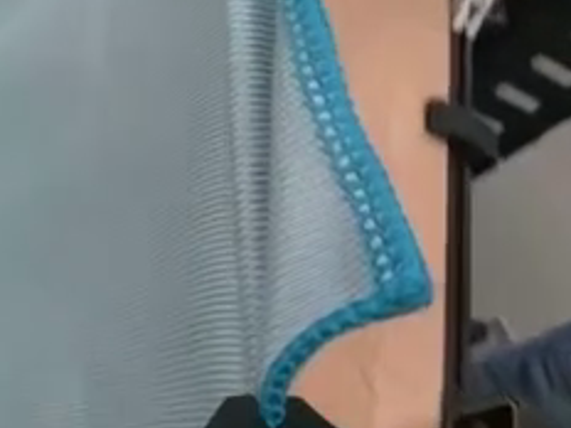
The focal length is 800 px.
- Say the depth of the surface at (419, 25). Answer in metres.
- 0.58 metres
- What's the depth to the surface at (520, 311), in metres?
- 1.78 metres
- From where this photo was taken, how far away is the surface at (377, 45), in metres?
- 0.55 metres
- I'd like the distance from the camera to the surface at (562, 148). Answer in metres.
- 2.12 metres
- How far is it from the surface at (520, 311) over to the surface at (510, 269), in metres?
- 0.10 metres
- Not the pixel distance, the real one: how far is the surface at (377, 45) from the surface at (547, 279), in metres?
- 1.45 metres
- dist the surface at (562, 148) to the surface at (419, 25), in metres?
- 1.65 metres
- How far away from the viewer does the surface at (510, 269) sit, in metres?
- 1.82 metres
